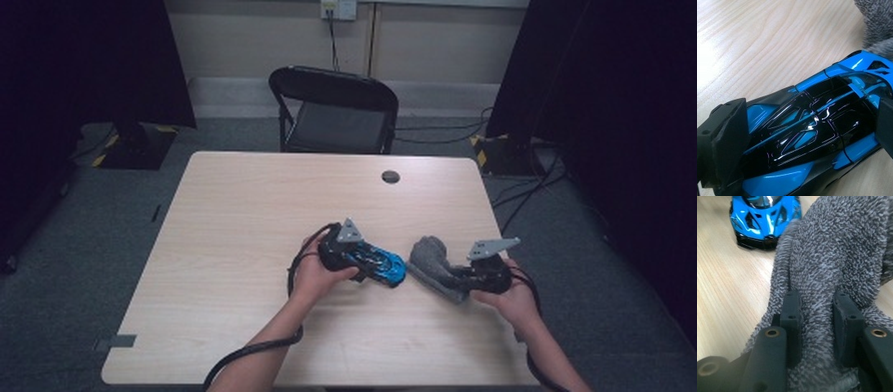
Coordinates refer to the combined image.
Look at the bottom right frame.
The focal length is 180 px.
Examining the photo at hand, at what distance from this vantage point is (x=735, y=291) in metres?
0.153

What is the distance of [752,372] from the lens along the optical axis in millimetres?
47

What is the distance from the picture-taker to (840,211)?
8.2 cm

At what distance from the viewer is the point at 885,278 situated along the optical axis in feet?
0.298

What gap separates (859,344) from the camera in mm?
63

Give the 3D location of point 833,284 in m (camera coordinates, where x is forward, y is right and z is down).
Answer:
(0.083, 0.018, -0.004)

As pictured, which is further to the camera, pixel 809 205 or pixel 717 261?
pixel 809 205

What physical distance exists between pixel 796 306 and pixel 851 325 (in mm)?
23

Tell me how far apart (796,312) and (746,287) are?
95 millimetres

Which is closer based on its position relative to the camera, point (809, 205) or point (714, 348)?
point (714, 348)

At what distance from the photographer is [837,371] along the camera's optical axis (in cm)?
7.0

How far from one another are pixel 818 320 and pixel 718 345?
0.300 feet

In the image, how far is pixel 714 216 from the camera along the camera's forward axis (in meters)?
0.202

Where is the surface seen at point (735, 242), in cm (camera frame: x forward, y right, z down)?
(17.9, -5.9, -5.1)

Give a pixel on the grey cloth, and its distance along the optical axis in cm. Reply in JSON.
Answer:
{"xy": [846, 248], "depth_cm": 8.3}

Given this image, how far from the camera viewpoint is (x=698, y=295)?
0.511ft

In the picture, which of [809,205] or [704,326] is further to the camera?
[809,205]

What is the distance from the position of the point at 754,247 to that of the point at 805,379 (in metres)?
0.133
